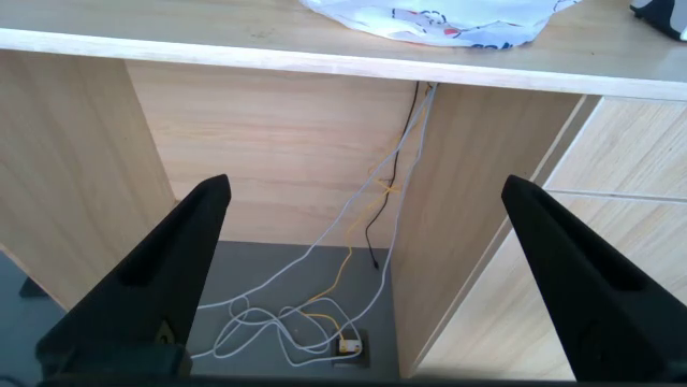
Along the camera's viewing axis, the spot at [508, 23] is 34.1 cm out.
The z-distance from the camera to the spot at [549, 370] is 86.2 cm.
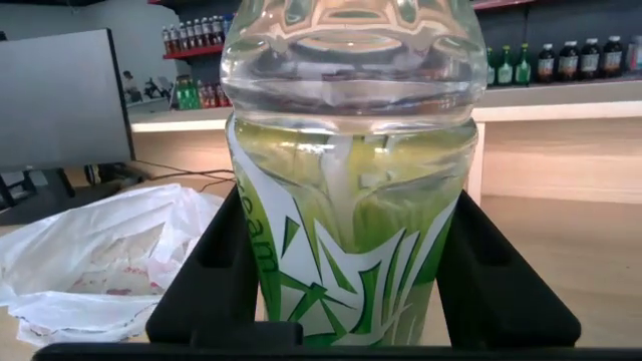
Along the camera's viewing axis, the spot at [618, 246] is 39.5 cm out.
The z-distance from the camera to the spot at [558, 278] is 36.7 cm.
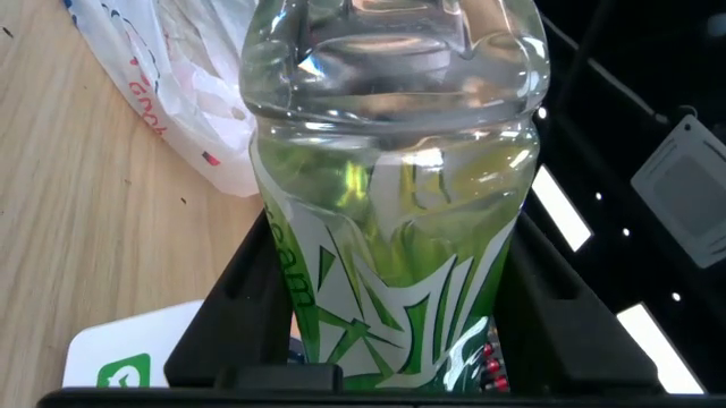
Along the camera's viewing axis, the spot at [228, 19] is 45.6 cm out.
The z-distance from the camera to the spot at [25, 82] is 16.7 cm.
